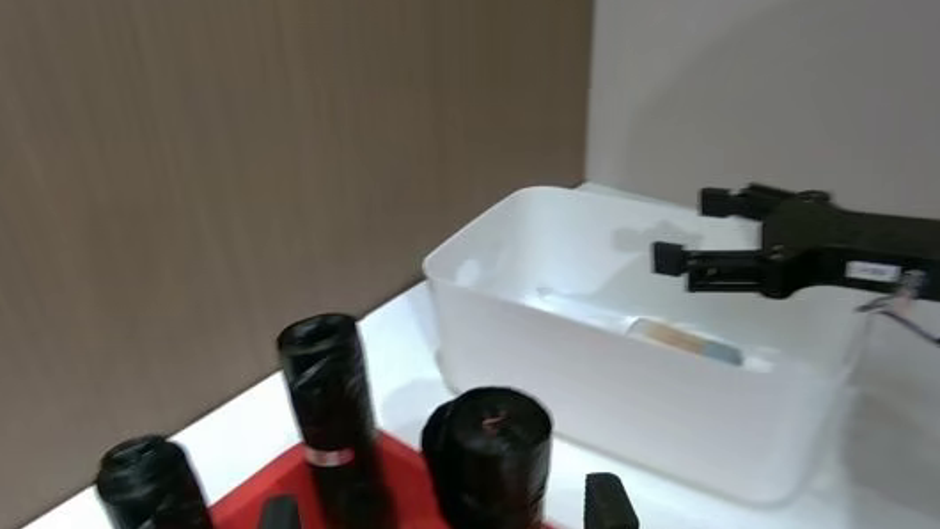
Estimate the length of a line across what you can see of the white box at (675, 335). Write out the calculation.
Real size ≈ 29.9 cm
Edges: (436, 249), (842, 396)
Size in the image = √((842 − 436)² + (396 − 249)²) = 432 px
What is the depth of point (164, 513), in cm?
31.6
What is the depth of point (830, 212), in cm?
39.0
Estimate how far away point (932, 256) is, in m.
0.338
